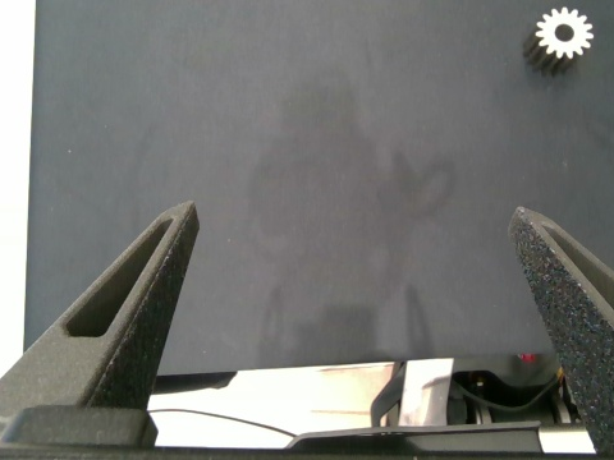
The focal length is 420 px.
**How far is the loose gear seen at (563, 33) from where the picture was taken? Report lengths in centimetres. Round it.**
32 centimetres

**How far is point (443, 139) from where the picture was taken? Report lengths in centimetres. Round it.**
34 centimetres

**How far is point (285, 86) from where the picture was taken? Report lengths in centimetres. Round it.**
35 centimetres

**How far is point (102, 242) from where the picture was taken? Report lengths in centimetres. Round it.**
35 centimetres

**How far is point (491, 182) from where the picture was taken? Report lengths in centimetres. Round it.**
33 centimetres

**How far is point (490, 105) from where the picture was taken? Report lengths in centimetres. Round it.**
34 centimetres

